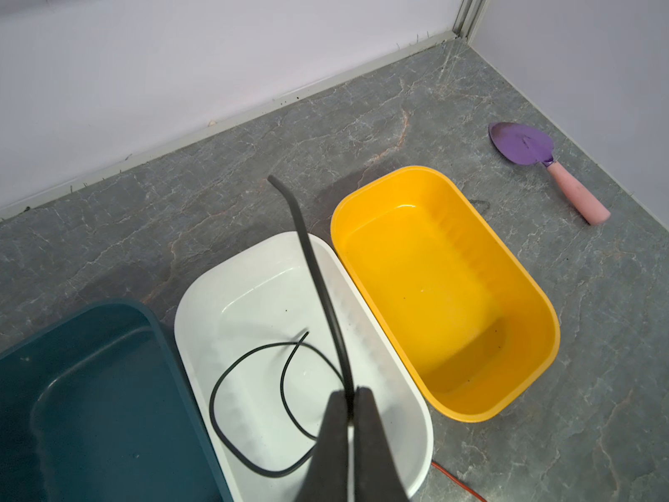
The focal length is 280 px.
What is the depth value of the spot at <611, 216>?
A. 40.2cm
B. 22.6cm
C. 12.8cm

A.

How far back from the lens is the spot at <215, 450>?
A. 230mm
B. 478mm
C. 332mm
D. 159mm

A.

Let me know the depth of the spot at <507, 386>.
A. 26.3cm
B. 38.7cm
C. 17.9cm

A.

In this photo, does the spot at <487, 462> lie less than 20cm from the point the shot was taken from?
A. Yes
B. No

B.

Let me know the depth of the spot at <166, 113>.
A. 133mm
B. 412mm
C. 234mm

B.

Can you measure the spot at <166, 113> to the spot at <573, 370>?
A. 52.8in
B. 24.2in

B.

